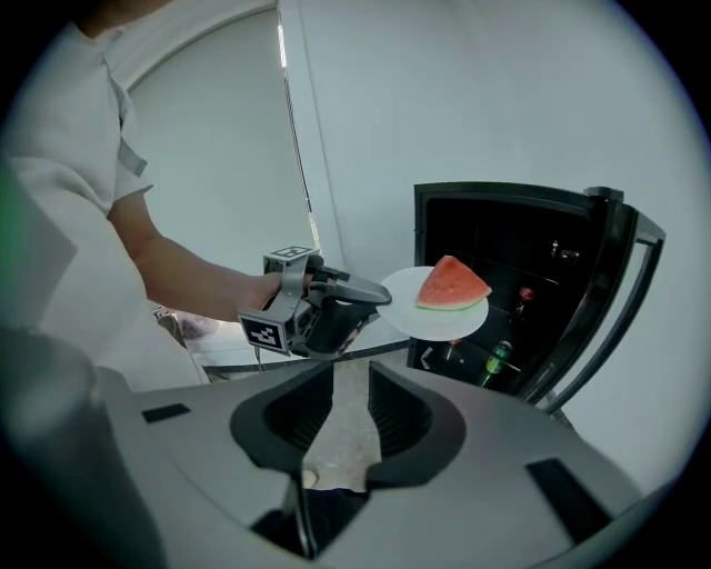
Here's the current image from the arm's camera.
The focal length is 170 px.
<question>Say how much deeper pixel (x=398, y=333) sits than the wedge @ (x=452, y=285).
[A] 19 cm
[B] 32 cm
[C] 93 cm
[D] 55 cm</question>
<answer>C</answer>
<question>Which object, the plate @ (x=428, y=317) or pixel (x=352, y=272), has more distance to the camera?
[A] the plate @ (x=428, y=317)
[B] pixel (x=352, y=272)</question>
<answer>B</answer>
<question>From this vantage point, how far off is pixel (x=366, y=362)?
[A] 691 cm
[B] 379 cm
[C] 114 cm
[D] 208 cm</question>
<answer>C</answer>
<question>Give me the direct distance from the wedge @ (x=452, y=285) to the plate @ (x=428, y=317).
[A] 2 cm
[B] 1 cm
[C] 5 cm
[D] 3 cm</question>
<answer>C</answer>
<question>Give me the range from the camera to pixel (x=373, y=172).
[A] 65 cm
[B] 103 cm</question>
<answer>A</answer>
